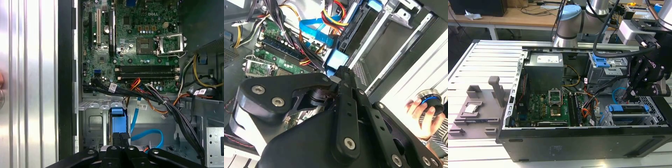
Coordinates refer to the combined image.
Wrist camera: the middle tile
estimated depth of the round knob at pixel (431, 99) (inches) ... 15.3
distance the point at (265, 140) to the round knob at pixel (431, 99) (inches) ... 17.5
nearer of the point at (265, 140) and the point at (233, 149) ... point at (265, 140)
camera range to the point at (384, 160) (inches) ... 2.5
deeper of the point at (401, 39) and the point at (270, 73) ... point at (270, 73)
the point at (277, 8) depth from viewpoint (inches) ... 8.9
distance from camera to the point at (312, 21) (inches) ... 8.1
